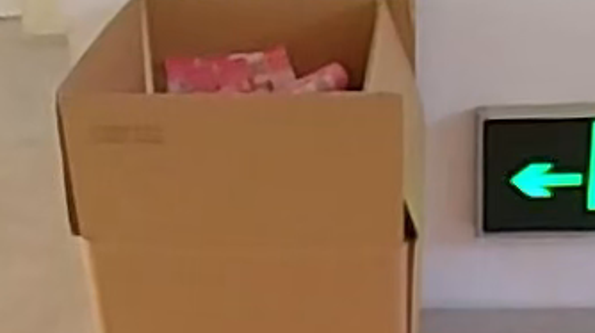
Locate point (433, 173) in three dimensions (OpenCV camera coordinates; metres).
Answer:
(0.154, 0.008, 1.220)

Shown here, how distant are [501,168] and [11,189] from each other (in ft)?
6.020

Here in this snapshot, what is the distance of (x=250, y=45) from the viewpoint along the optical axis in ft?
3.792

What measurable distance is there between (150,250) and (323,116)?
0.204m

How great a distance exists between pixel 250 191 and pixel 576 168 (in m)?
0.448

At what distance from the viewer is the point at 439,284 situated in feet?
4.141

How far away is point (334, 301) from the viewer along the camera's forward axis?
95.0 cm

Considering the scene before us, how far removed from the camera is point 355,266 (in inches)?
36.55

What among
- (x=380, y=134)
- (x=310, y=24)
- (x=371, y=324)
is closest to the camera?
(x=380, y=134)

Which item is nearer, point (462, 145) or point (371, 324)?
point (371, 324)

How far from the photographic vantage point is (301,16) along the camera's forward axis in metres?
1.131

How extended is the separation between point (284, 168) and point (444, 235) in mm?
405

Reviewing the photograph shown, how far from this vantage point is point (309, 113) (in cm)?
87.0

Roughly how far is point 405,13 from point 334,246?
1.028 ft

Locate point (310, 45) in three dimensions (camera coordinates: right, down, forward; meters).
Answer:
(0.014, -0.128, 1.138)

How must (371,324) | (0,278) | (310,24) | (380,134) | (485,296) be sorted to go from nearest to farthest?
(380,134), (371,324), (310,24), (485,296), (0,278)

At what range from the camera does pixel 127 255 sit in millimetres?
956

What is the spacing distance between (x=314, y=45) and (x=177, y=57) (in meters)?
0.151

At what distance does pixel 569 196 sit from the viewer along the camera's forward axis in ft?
3.931

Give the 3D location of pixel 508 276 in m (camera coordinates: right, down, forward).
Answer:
(0.245, 0.128, 1.247)

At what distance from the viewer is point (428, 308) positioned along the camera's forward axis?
127.6cm

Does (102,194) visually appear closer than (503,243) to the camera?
Yes

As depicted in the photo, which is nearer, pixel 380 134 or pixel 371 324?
pixel 380 134
